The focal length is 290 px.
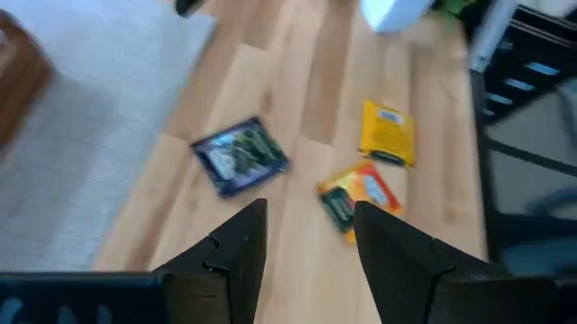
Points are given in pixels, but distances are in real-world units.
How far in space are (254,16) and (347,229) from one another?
11.27 inches

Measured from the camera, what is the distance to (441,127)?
0.36m

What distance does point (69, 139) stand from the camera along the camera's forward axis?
0.840ft

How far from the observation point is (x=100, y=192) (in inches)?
9.61

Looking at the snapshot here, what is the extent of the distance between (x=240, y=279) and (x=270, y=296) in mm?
194

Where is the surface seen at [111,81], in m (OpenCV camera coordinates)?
(-0.179, -0.083, 0.289)

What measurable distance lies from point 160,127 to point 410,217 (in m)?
0.27

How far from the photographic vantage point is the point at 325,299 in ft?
0.81

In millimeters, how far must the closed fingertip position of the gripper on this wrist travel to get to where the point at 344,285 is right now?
175

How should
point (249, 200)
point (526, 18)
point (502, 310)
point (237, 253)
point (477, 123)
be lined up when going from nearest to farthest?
point (502, 310) < point (237, 253) < point (249, 200) < point (477, 123) < point (526, 18)

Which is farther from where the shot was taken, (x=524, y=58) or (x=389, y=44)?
(x=524, y=58)

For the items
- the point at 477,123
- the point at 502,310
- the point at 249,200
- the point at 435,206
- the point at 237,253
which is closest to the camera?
the point at 502,310

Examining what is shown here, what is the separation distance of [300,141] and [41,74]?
0.818ft

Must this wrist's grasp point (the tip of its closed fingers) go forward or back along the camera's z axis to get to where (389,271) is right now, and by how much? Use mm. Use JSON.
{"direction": "back", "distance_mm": 30}

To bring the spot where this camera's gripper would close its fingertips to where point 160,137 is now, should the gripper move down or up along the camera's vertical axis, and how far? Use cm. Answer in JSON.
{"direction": "up", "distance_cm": 4.5}

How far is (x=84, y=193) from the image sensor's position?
24.1 centimetres

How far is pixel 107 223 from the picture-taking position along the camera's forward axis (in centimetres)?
23.5

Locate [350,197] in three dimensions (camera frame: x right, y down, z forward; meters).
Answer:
(0.059, 0.033, 0.291)

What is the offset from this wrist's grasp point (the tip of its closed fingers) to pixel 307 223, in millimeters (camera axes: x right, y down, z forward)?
(6, 36, 164)

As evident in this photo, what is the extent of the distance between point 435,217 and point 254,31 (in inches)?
11.86

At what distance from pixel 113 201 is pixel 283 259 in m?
0.15

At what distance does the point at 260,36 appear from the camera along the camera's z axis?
35.8 centimetres

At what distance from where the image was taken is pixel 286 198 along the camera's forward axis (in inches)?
10.98

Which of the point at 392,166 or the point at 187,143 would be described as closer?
the point at 187,143

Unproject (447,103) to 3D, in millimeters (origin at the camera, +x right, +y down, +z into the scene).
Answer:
(207, -81, 384)

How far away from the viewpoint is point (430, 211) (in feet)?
1.01

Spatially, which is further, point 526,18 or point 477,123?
point 526,18
